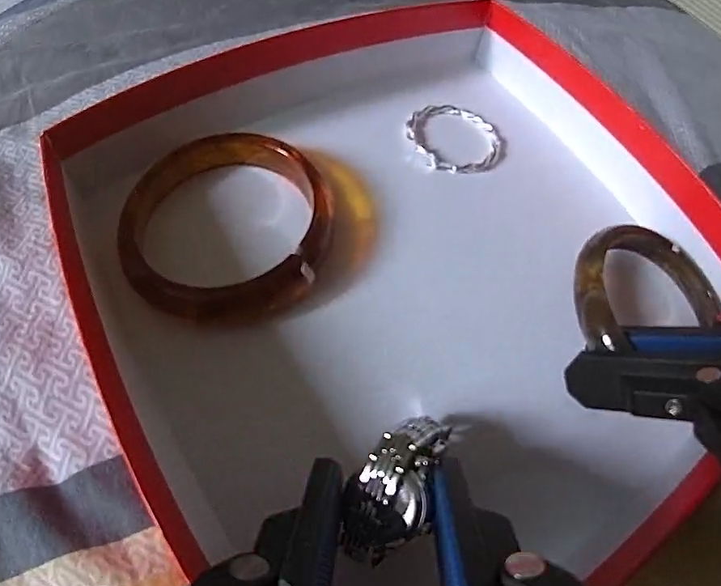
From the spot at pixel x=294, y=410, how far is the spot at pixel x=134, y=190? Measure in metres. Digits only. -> 0.098
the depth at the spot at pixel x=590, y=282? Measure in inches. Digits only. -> 6.0
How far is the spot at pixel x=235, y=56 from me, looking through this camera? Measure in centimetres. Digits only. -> 16.9
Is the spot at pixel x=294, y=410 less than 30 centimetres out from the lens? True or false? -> True.
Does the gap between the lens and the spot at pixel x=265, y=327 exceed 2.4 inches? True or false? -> True.
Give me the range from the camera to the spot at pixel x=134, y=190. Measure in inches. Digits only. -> 6.4
